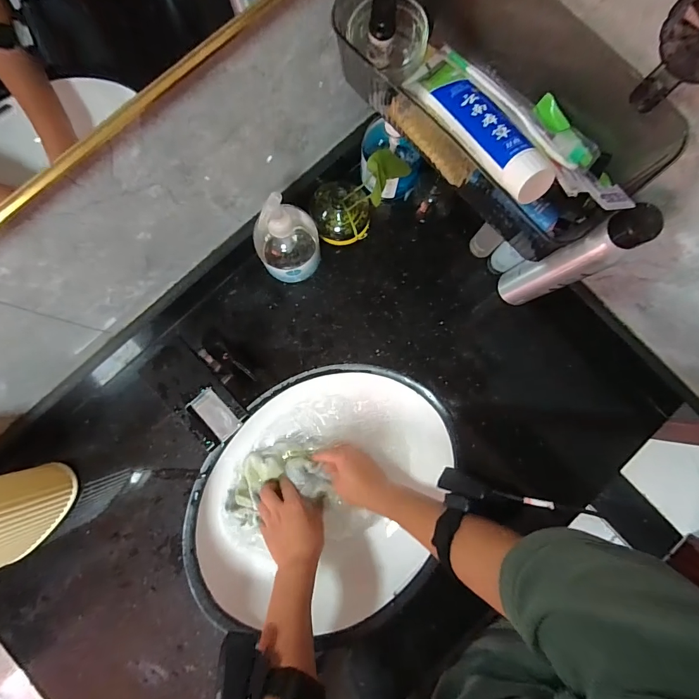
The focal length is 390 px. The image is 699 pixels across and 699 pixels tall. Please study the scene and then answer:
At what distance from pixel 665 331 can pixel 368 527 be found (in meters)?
0.495

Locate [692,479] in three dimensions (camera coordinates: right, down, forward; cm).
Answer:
(122.9, 46.6, 138.7)

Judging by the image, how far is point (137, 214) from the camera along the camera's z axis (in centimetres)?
36.9

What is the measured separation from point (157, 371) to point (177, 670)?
39.9 cm

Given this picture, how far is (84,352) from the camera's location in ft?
1.562

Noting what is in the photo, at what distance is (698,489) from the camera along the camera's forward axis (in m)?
1.383

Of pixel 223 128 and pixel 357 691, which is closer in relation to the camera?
pixel 223 128

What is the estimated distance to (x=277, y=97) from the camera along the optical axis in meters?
0.385

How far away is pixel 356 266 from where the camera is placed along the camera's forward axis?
56.9cm

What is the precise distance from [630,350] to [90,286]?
2.157 ft

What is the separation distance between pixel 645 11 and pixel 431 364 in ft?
1.305

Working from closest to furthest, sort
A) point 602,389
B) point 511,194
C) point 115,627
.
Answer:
point 511,194
point 115,627
point 602,389

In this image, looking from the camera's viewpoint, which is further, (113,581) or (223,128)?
(113,581)

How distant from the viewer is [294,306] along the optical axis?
0.559 meters

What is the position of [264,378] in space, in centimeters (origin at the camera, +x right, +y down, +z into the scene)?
(-12.1, 4.2, 55.2)

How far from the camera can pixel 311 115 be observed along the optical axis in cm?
44.4

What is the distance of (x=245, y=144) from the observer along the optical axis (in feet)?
1.320

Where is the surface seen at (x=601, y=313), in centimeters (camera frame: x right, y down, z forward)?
(33.5, -4.8, 51.5)

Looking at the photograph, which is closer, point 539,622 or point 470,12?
point 539,622

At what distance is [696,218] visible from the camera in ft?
1.132

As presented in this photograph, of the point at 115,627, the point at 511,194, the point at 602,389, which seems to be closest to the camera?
the point at 511,194

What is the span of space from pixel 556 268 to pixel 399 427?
33.6 centimetres

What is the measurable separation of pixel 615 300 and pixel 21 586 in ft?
4.546
